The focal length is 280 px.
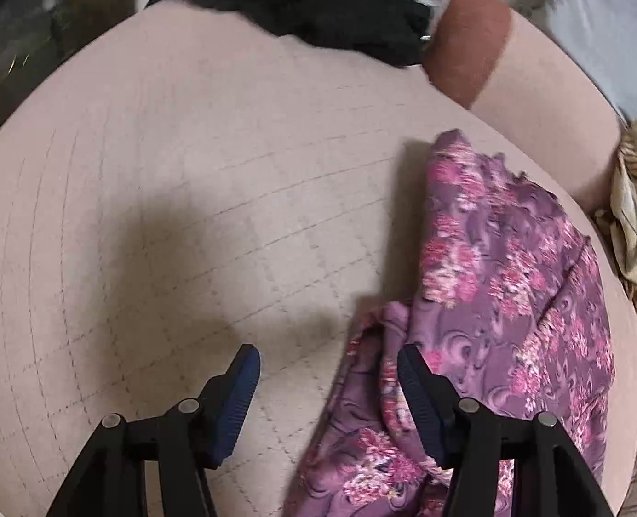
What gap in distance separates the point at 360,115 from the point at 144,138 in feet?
0.663

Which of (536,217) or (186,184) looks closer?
(186,184)

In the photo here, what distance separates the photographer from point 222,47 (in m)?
0.258

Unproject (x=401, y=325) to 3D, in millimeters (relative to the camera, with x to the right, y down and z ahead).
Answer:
(46, 37, 151)

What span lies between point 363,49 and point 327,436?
0.420m

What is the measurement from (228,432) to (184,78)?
1.007 feet

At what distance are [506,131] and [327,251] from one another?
0.425 meters

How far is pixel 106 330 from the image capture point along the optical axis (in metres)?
0.128

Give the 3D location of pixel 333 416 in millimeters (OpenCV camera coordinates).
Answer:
(8, 86, 137)

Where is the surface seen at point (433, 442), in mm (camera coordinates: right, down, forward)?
(33, 53, 64)

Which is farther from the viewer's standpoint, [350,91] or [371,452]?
[350,91]

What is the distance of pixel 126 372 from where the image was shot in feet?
0.402

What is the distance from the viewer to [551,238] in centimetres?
25.5

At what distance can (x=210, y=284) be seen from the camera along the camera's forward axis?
15.7 centimetres

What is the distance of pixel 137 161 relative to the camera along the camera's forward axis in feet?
0.585

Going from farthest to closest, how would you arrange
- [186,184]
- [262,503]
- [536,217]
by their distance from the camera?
[536,217]
[186,184]
[262,503]

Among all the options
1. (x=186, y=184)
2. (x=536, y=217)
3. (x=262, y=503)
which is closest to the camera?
(x=262, y=503)

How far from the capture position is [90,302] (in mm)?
132

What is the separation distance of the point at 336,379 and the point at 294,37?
396mm

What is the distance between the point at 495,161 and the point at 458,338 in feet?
0.746

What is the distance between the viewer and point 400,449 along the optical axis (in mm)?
131

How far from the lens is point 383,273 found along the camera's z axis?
0.191 m

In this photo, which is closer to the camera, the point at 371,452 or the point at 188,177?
the point at 371,452
